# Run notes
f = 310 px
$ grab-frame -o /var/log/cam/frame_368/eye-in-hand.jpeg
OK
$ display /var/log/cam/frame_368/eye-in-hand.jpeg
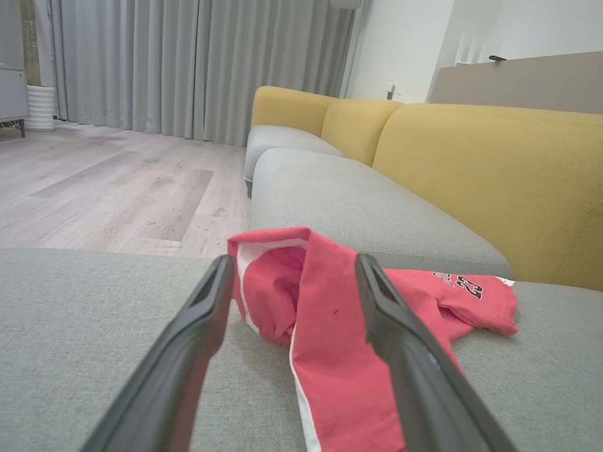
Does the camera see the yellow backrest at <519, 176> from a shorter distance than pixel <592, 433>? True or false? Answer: false
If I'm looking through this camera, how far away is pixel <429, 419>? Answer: 6 centimetres
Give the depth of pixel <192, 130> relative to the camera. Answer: 342 centimetres
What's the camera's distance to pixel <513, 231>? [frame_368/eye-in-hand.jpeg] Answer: 75 centimetres
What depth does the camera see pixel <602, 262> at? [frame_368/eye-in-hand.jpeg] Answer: 64 centimetres
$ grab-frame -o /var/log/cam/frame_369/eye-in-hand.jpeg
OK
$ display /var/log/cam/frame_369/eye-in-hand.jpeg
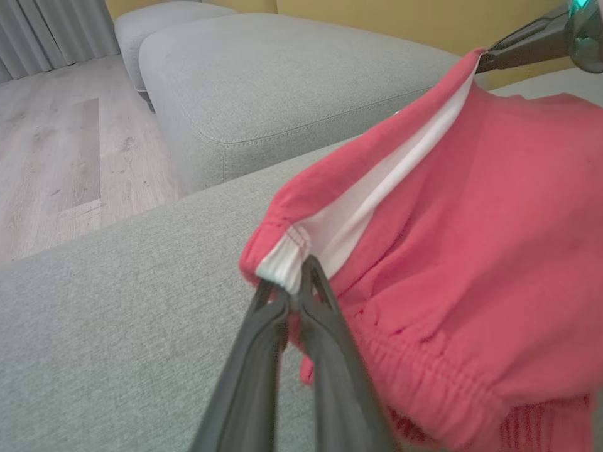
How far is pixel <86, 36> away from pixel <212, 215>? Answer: 340 centimetres
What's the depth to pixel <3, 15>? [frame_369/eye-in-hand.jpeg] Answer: 226 centimetres
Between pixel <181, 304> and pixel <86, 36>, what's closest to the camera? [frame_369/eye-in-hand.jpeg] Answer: pixel <181, 304>
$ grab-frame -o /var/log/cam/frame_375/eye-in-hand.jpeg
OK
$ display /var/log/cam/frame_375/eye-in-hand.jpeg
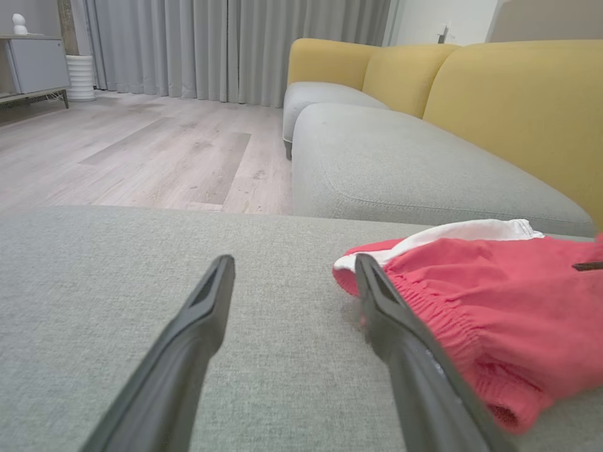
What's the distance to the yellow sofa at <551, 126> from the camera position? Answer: 78 centimetres
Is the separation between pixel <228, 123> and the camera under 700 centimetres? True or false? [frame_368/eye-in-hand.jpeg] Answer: true
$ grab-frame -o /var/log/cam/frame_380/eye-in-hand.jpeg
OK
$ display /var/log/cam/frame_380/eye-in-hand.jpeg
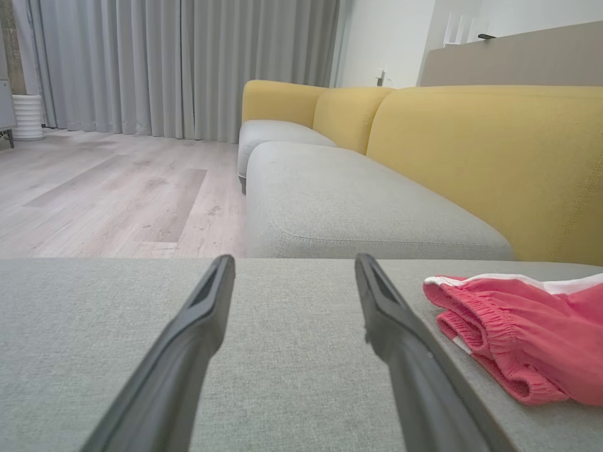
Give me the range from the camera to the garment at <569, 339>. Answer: 22 centimetres
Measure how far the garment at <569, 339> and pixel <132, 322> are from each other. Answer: 34 centimetres
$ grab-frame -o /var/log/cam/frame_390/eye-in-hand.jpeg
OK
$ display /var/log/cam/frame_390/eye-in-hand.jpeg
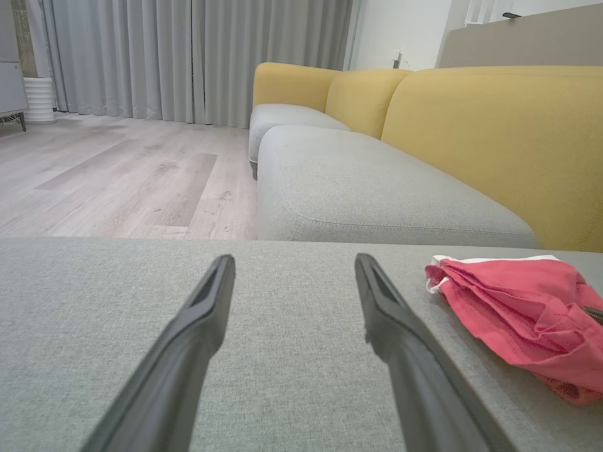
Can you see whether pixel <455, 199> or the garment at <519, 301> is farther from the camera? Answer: pixel <455, 199>
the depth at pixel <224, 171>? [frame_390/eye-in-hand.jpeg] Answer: 187 centimetres
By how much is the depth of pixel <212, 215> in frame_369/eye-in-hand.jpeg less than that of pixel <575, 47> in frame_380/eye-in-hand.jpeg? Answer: 70 centimetres
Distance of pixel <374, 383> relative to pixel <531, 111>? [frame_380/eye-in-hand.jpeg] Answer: 81 centimetres
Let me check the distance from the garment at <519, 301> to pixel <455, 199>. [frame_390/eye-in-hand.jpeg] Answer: 50 centimetres
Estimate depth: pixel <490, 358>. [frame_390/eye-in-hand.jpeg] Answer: 22 centimetres
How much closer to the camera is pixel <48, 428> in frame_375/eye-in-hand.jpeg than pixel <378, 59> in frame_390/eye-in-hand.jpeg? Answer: 234 centimetres
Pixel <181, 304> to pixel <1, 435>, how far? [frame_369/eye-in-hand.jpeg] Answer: 9 centimetres
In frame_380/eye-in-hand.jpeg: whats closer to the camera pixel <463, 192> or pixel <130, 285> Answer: pixel <130, 285>
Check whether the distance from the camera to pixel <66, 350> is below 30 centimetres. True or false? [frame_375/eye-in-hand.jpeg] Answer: true
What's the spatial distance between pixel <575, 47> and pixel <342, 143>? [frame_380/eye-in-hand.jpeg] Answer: 116 centimetres
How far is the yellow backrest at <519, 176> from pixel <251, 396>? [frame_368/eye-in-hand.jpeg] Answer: 84 centimetres
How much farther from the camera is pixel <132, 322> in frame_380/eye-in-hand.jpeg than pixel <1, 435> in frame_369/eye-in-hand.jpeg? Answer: 13 centimetres
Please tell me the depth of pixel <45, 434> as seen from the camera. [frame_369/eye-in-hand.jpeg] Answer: 12 centimetres
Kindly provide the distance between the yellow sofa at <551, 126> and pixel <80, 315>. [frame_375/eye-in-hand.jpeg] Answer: 102 centimetres
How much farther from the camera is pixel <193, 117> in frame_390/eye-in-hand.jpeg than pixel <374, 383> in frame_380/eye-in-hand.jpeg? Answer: 314 centimetres
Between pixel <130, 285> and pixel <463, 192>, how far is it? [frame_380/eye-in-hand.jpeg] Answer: 89 centimetres
